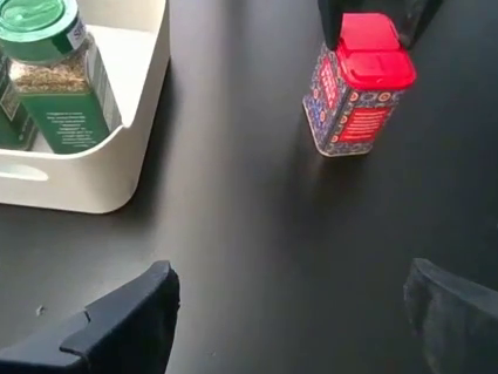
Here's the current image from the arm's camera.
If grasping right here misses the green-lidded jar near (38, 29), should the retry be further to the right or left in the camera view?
left
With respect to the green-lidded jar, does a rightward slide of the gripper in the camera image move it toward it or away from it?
away from it
